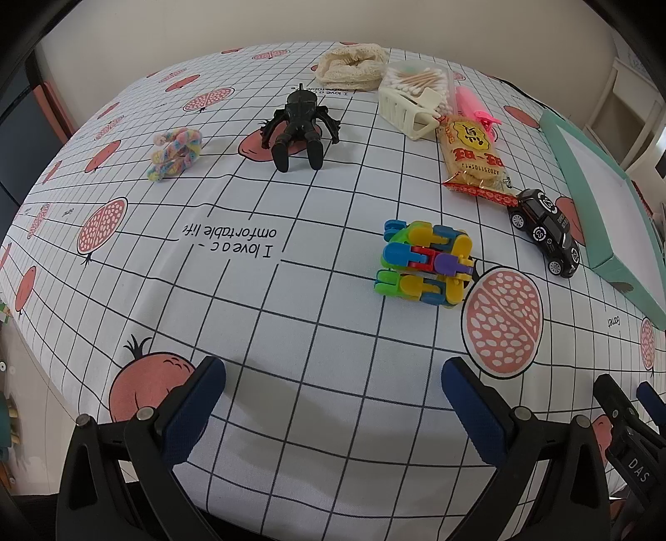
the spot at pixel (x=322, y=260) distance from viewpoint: 135 millimetres
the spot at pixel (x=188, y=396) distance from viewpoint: 74 millimetres
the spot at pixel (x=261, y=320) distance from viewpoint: 122 millimetres
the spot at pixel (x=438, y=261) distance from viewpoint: 96 millimetres
